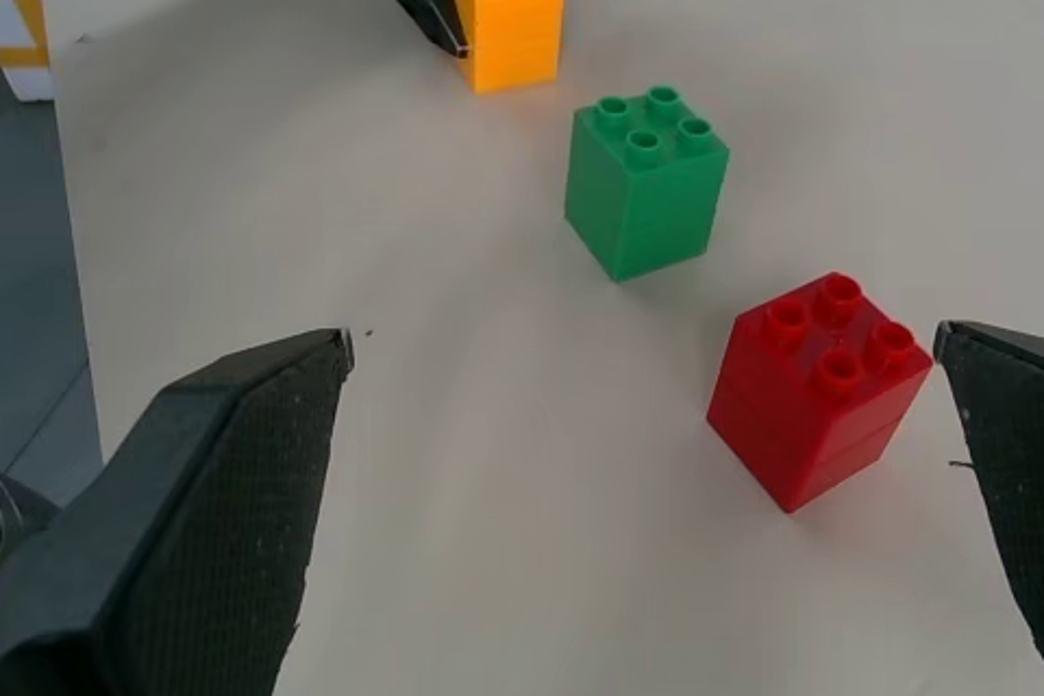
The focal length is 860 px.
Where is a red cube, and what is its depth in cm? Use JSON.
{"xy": [823, 383], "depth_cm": 17.5}
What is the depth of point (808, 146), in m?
0.29
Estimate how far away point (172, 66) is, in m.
0.29
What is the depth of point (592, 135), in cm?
23.1
